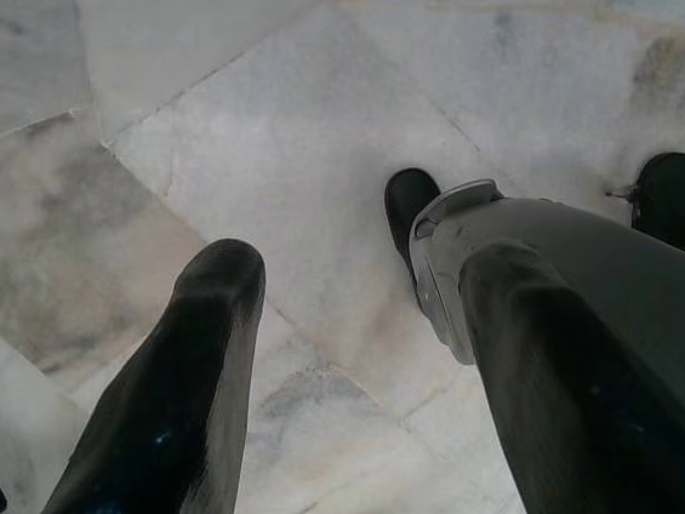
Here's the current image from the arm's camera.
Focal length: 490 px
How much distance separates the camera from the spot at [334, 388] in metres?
0.64 m
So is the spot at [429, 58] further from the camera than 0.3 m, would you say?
yes
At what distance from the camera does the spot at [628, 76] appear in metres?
0.56 m
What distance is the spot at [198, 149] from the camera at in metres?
0.58 m
